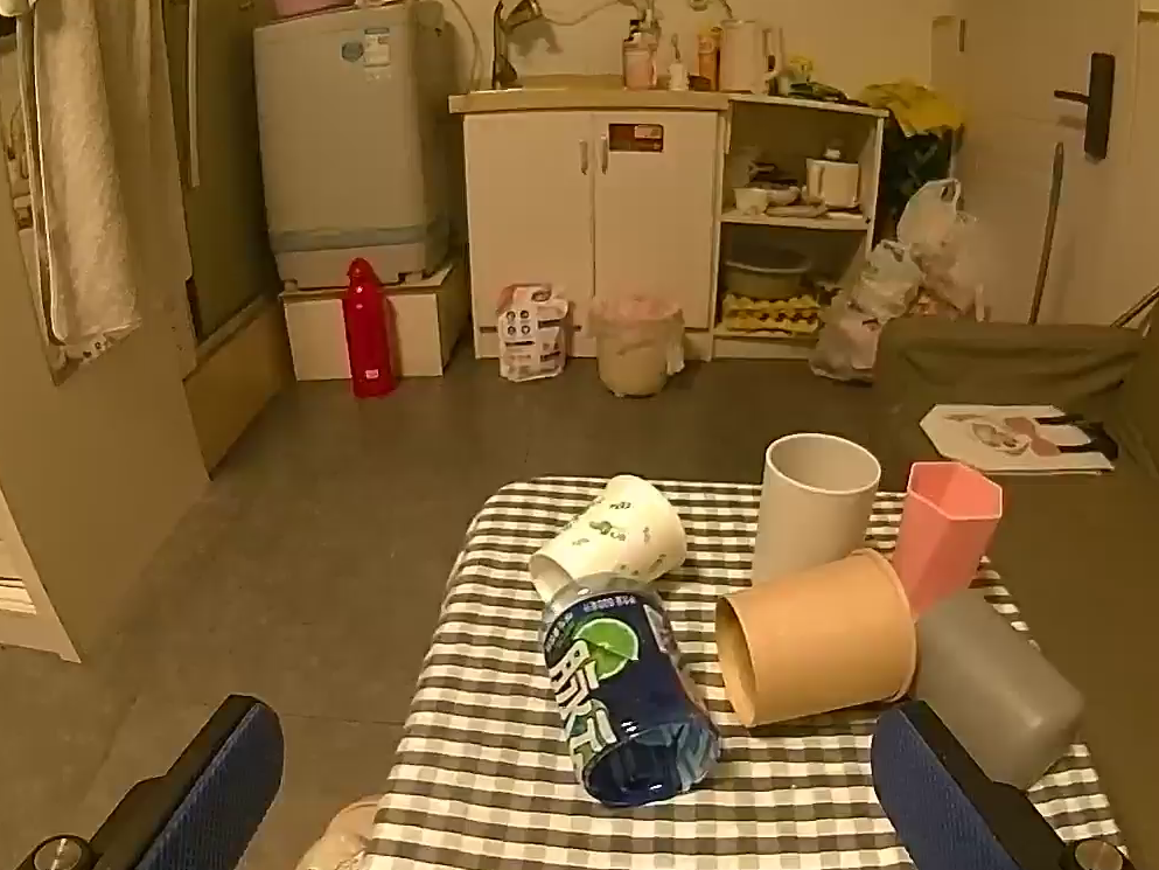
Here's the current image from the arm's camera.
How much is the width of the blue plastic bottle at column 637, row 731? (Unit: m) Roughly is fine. 0.06 meters
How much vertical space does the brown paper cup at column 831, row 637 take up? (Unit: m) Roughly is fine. 0.08 meters
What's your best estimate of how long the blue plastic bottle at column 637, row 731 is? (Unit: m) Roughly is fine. 0.12 meters
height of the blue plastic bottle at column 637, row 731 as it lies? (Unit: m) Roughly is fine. 0.07 meters
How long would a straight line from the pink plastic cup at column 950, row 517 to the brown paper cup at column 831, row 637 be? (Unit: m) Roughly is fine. 0.12 meters
